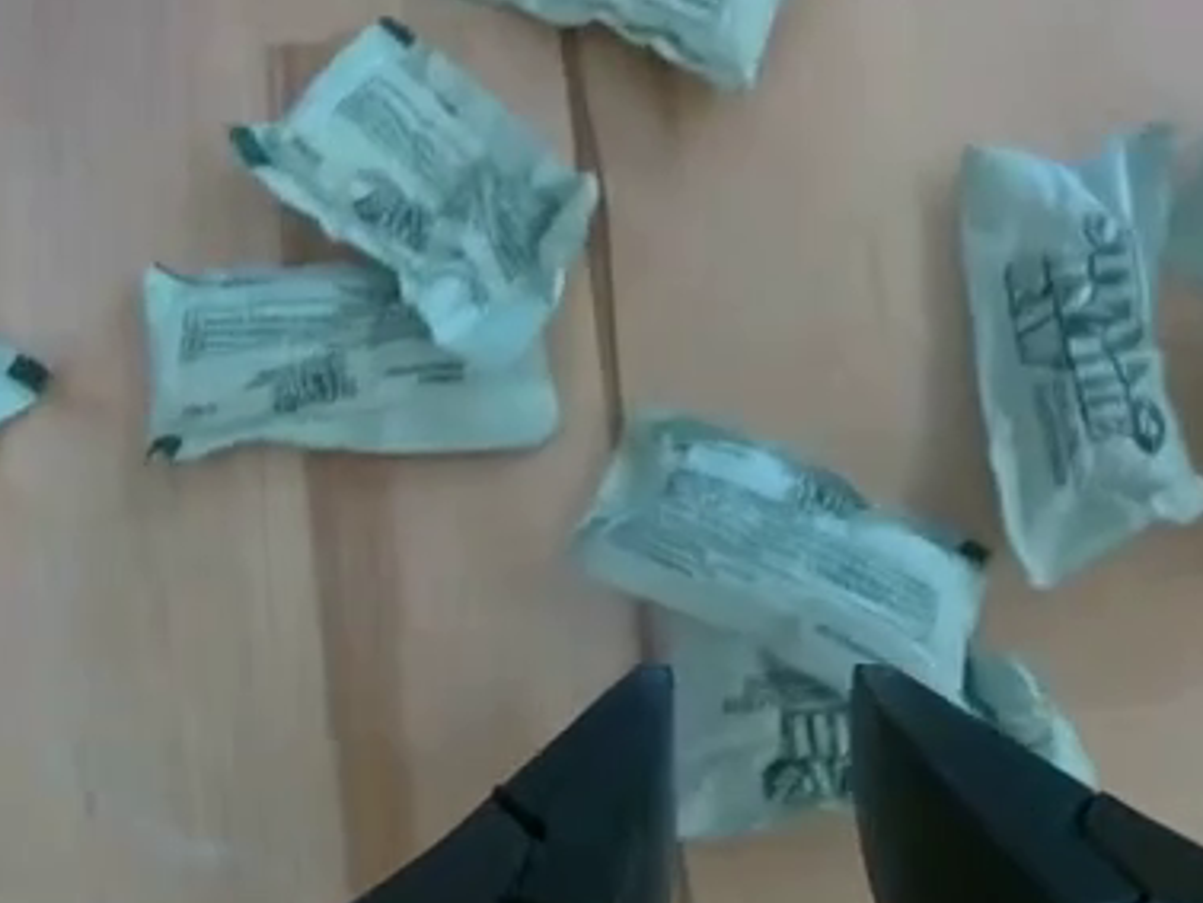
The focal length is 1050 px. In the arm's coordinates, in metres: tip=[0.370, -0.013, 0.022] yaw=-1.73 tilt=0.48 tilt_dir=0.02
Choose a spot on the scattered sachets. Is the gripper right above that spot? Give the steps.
Scattered sachets: pixel (770, 547)
Where the gripper would land: (782, 711)
Error right in the picture ≈ -0.001 m
Error up in the picture ≈ 0.020 m
Picture right, in the arm's axes = (cos(yaw), sin(yaw)) = (cos(-1.73), sin(-1.73)) = (-0.159, -0.987)
Picture up, in the arm's axes = (-sin(yaw), cos(yaw)) = (0.987, -0.159)
Move = error right · picture right + error up · picture up = -0.001 · (-0.159, -0.987) + 0.020 · (0.987, -0.159) = (0.020, -0.002) m
Goal = tip + move = (0.370, -0.013) + (0.020, -0.002) = (0.390, -0.015) m
Length of the move = √(0.020² + (-0.002)²) = 0.02010 m
Lined up (within 0.02 m)? 0.02010 ≥ 0.02, so no
